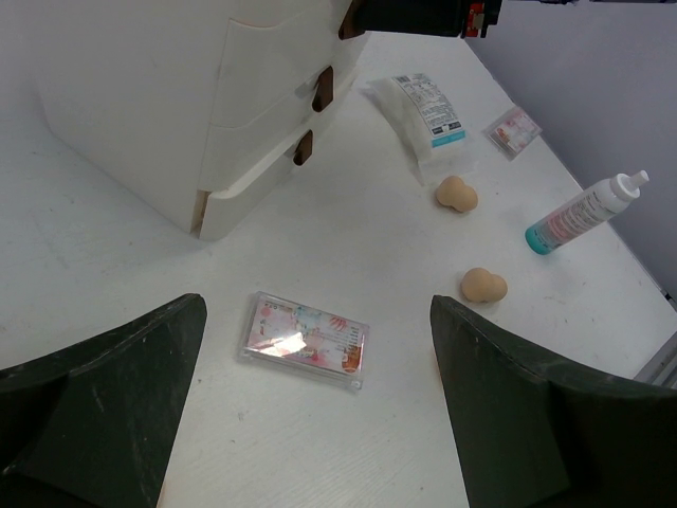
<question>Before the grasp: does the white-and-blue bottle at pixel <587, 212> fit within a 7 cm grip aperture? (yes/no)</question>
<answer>Yes</answer>
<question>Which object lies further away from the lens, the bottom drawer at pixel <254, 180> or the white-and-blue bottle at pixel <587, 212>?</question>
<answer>The white-and-blue bottle</answer>
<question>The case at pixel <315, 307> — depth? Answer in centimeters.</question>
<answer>Approximately 41.2 cm</answer>
